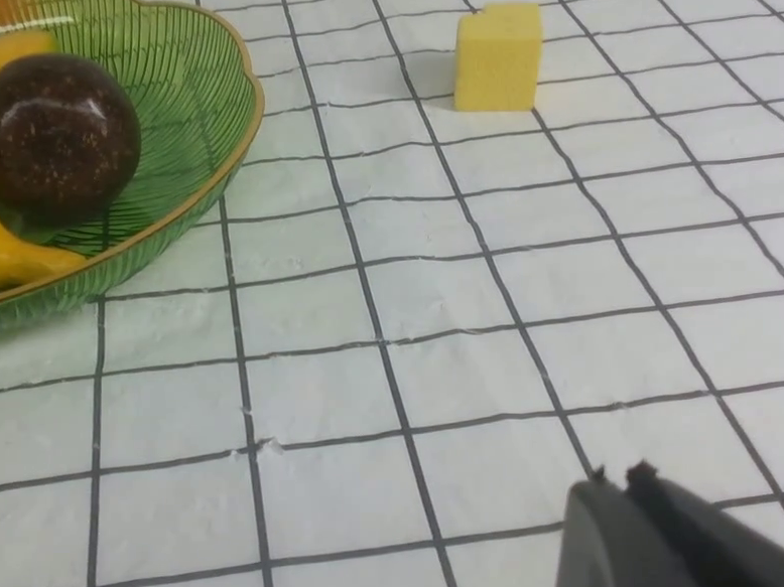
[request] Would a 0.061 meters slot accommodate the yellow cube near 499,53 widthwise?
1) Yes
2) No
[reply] 1
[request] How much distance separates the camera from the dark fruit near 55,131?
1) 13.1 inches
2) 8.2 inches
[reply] 1
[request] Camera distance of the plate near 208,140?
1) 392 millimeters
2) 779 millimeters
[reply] 1
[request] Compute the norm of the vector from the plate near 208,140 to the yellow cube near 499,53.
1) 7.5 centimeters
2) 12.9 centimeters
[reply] 2
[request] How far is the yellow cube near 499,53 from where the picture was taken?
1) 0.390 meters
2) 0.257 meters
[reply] 1
